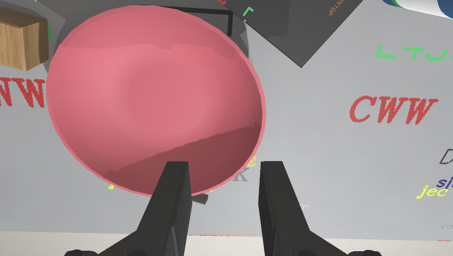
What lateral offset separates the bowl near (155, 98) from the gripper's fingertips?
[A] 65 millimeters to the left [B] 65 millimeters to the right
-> A
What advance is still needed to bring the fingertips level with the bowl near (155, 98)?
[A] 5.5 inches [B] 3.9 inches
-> A
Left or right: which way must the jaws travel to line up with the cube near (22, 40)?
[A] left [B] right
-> A
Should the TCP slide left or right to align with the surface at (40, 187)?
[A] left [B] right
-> A
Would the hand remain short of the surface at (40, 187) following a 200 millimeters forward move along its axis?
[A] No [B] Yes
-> A
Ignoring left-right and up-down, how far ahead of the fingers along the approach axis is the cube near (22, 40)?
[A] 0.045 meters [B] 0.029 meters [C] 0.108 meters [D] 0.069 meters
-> C
